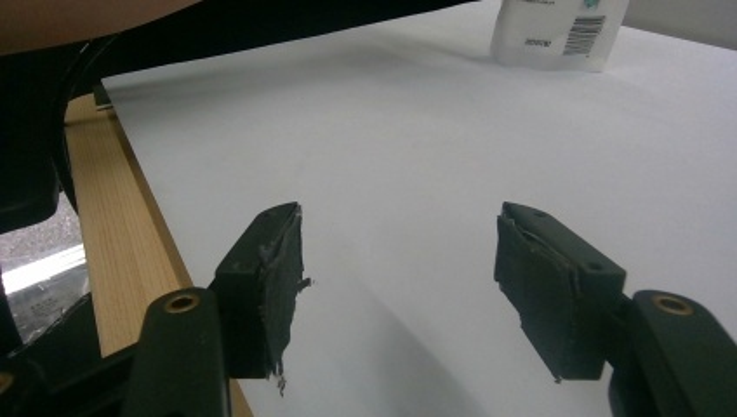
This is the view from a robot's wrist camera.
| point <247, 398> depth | 12.6 centimetres |
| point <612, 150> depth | 23.5 centimetres |
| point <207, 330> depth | 6.0 centimetres |
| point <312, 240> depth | 17.9 centimetres |
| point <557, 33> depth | 30.9 centimetres |
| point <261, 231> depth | 8.4 centimetres |
